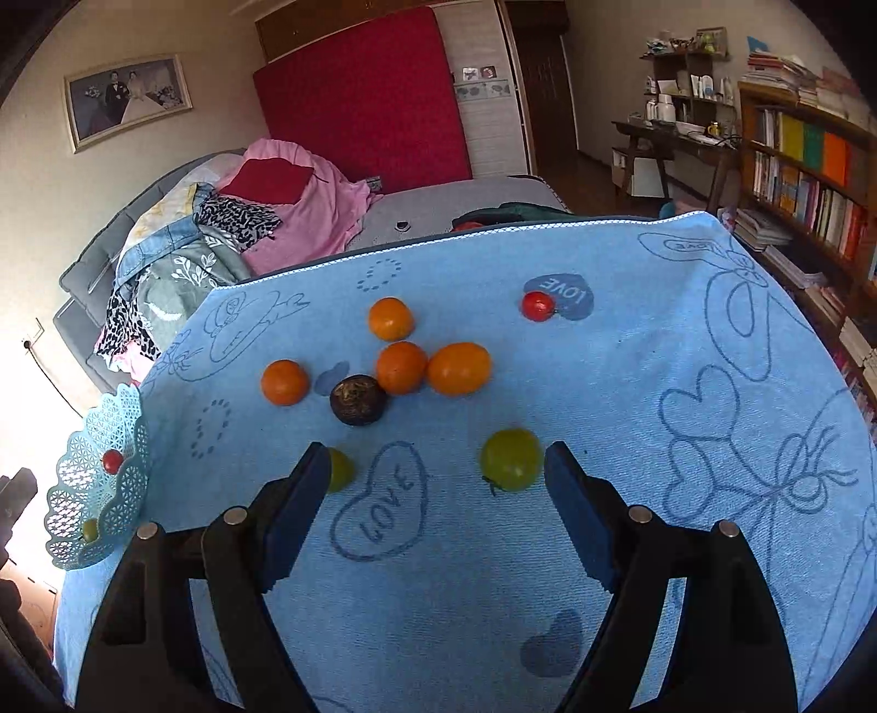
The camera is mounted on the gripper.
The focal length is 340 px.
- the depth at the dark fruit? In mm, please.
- Maybe 225 mm.
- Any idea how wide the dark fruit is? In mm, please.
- I'd estimate 37 mm.
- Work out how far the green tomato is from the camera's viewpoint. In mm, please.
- It's 163 mm away.
